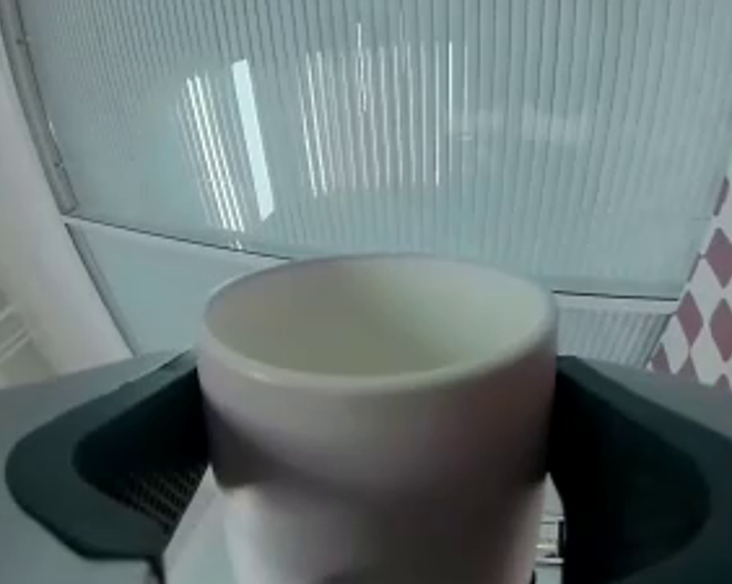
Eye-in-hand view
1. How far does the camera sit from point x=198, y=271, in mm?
Approximately 1082 millimetres.
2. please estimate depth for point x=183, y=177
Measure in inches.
About 34.7 inches from the camera.
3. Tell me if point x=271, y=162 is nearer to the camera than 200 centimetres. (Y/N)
Y
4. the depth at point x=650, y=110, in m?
0.483 metres from the camera.
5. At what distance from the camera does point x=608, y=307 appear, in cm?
Roughly 72.7 centimetres from the viewpoint.
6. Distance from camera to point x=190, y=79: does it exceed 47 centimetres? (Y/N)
Y
